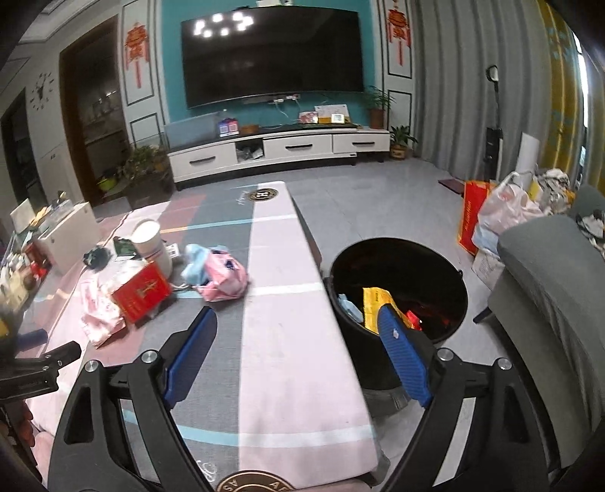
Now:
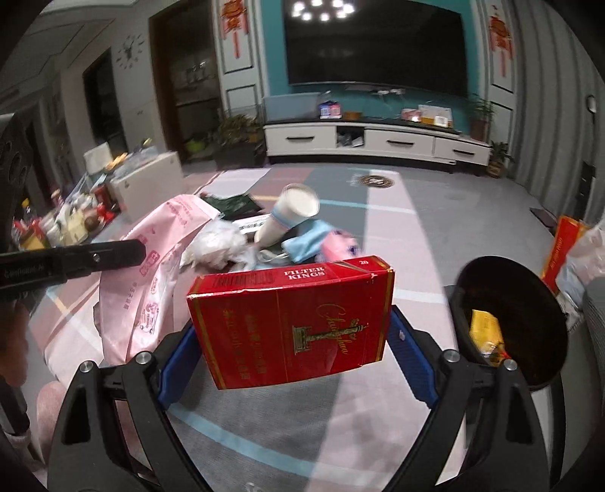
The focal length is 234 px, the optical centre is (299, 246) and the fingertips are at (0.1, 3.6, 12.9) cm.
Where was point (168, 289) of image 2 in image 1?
[105, 327]
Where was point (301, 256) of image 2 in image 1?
[199, 280]
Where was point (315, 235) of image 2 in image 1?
[203, 258]
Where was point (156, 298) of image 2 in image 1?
[94, 339]
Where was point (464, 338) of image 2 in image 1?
[342, 315]
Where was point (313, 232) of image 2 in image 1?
[200, 256]
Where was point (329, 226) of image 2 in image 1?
[207, 248]
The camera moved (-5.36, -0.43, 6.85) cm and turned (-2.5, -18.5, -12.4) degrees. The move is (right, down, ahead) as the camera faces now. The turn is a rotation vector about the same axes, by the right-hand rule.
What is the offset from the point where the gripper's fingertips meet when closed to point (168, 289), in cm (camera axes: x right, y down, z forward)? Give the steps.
Same point in image 1: (105, 327)
Lens distortion: too large to triangulate
Depth by eye ≈ 14.0 cm
Right of the camera ≈ -9.0 cm
Down from the camera ≈ 3.0 cm
From the fingertips = (right, down, depth) - fingertips = (-9.0, 3.0, 14.0) - (0.1, 3.6, 12.9) = (-9.1, -0.6, 1.1) cm
Between the fingers? no
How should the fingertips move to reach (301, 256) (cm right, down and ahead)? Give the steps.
Same point in image 1: (199, 280)
Lens distortion: too large to triangulate
Depth by eye ≈ 29.0 cm
Right of the camera = (x - centre x) * depth / focal length = (301 - 299) * 29.0 / 234 = 0.2 cm
Down from the camera = (y - centre y) * depth / focal length = (256 - 246) * 29.0 / 234 = 1.2 cm
From the fingertips = (right, down, depth) - fingertips = (0.2, 1.2, 29.0) - (0.1, 3.6, 12.9) = (0.1, -2.4, 16.1) cm
Between the fingers? no
